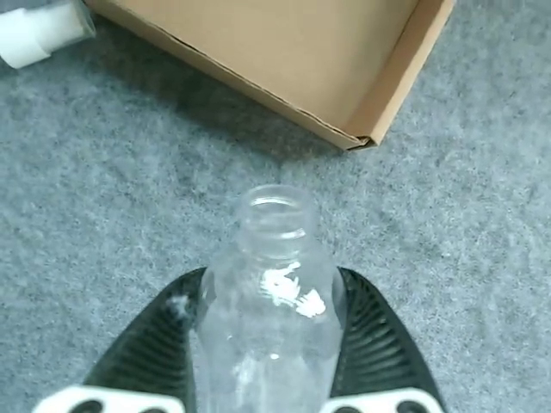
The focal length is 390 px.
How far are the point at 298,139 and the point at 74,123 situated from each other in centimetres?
11.3

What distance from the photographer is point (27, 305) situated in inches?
7.70

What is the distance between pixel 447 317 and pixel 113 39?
0.231 meters

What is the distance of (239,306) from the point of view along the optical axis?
0.352 ft

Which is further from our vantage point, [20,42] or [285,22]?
[285,22]

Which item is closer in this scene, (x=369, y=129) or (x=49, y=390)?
(x=369, y=129)

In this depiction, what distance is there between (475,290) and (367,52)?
0.473 ft

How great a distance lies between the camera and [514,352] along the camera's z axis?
8.78 inches

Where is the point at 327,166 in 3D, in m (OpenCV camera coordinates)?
(0.023, -0.022, 0.207)

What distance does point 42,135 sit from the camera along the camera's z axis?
19.3 centimetres

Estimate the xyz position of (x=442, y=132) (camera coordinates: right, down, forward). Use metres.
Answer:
(0.087, -0.041, 0.214)

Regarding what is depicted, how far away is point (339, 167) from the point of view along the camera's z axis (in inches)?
8.20

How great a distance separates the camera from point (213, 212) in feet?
0.666

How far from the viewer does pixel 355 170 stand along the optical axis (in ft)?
0.686

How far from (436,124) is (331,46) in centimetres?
7.1

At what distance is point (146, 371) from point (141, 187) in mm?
132

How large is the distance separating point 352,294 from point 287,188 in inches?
3.90

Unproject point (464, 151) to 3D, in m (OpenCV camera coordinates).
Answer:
(0.099, -0.031, 0.215)

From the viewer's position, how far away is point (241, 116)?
0.664 feet

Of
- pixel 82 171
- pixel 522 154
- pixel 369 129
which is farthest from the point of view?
pixel 522 154

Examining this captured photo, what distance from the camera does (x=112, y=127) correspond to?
19.6 cm

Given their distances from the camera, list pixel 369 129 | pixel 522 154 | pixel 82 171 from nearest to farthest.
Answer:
pixel 369 129
pixel 82 171
pixel 522 154
